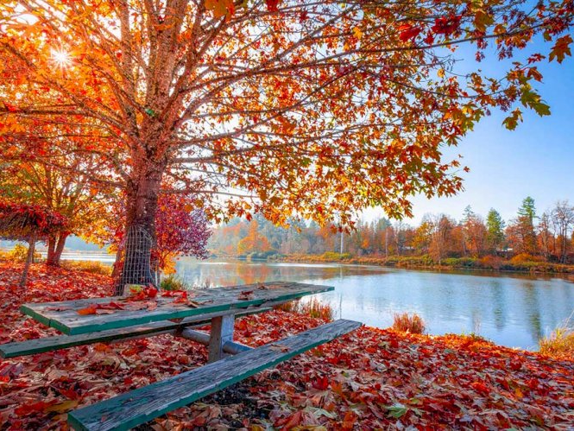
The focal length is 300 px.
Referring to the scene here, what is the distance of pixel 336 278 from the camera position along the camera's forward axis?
75.5 ft

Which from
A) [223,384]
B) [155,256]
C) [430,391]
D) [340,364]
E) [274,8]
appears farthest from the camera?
[155,256]

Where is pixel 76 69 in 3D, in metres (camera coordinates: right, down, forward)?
(-2.86, -1.99, 4.20)

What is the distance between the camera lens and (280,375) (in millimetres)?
2957

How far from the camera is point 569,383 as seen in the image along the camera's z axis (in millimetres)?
3825

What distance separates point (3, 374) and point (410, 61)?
5478mm

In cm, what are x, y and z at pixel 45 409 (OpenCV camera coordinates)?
(-157, 126, 201)

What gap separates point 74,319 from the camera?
1.75 meters

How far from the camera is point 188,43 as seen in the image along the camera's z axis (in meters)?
3.99

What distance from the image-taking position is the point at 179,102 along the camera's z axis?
4157mm

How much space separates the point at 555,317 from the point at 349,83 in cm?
1372

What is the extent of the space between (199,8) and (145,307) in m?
3.48

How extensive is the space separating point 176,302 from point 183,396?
2.52ft

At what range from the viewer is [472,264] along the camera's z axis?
4076 cm

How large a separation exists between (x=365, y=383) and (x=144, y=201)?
3.59 metres

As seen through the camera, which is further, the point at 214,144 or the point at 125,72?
the point at 214,144

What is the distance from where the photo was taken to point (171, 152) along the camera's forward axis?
455 centimetres

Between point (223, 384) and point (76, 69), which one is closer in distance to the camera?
point (223, 384)

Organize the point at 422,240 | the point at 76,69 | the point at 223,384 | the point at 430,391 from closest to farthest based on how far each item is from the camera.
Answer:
the point at 223,384 < the point at 430,391 < the point at 76,69 < the point at 422,240

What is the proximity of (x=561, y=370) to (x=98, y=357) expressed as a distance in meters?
6.39

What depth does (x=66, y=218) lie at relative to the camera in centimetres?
855

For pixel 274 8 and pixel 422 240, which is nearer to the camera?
pixel 274 8

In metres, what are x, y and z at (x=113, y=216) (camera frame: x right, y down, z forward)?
(-6.90, 0.04, 12.21)
